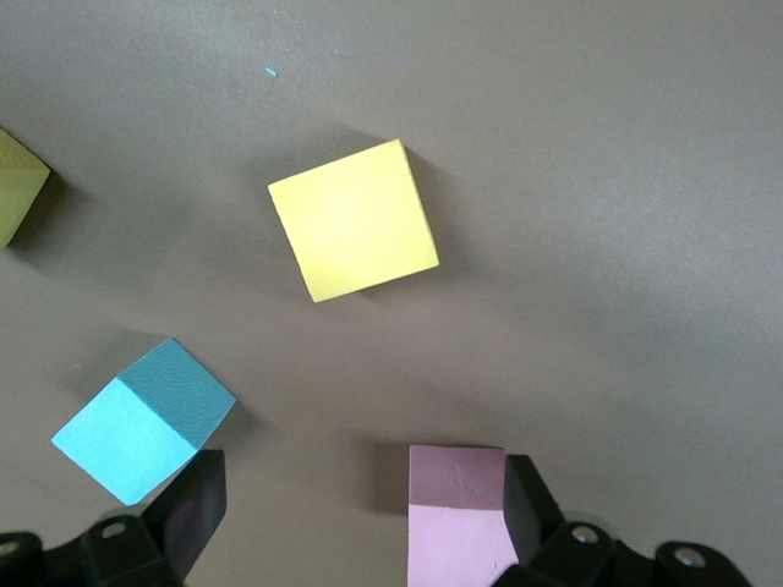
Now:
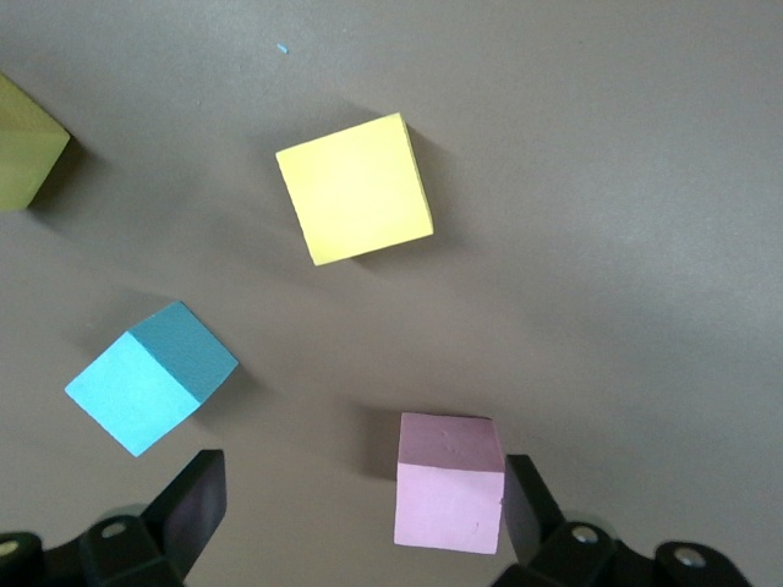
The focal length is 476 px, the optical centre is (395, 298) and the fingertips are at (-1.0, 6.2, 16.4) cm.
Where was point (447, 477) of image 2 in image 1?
[462, 517]
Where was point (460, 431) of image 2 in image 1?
[472, 464]
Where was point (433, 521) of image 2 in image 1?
[448, 563]
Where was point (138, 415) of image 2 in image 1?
[131, 464]
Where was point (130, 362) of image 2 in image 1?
[120, 410]
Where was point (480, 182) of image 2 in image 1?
[484, 205]
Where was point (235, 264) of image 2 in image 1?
[229, 298]
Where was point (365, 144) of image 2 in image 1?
[363, 173]
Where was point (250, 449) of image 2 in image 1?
[251, 489]
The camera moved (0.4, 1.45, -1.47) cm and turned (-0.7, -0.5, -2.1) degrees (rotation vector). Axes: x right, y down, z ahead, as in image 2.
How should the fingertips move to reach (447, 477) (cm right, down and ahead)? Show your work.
Match in image 1: (462, 517)
Lens distortion: small
Corrected for the turn = (462, 517) rotated by (0.7, 0.5, 2.1) degrees = (458, 513)
Disparity in y = 513 - 477 = 36 px
Pixels from centre = 513 - 298 = 215 px
Depth = (focal length * move down - pixels from centre * move ahead) / disparity = (476 * 1.45 - 215 * (-1.47)) / 36 = (690.2 - (-316.05)) / 36 = 1006.25 / 36 = 28.0 cm
Right of the camera = (x - centre x) * depth / focal length = (447 - 395) * 28.0 / 476 = 3.1 cm
Down from the camera = (y - centre y) * depth / focal length = (477 - 298) * 28.0 / 476 = 10.5 cm
Offset = (right, down, depth) - fingertips = (3.1, 10.5, 28.0) - (-1.0, 6.2, 16.4) = (4.1, 4.3, 11.6) cm
Is that point where the fingertips would close? no
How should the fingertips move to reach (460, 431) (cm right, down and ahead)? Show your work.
Match in image 1: (472, 464)
Lens distortion: small
Corrected for the turn = (472, 464) rotated by (0.7, 0.5, 2.1) degrees = (470, 461)
Disparity in y = 461 - 431 = 30 px
Pixels from centre = 461 - 298 = 163 px
Depth = (focal length * move down - pixels from centre * move ahead) / disparity = (476 * 1.45 - 163 * (-1.47)) / 30 = (690.2 - (-239.61)) / 30 = 929.81 / 30 = 31.0 cm
Right of the camera = (x - centre x) * depth / focal length = (460 - 395) * 31.0 / 476 = 4.2 cm
Down from the camera = (y - centre y) * depth / focal length = (431 - 298) * 31.0 / 476 = 8.7 cm
Offset = (right, down, depth) - fingertips = (4.2, 8.7, 31.0) - (-1.0, 6.2, 16.4) = (5.2, 2.5, 14.6) cm
Is that point where the fingertips would close? no
